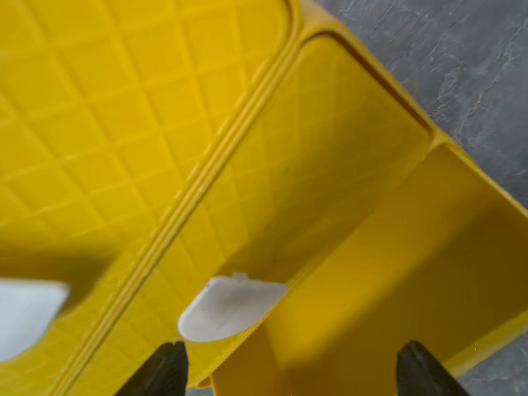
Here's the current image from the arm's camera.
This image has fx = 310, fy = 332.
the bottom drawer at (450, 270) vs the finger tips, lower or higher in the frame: Higher.
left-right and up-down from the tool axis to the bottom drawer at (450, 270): 3.3 inches right / 1.1 inches down.
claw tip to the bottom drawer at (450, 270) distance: 4.4 inches.
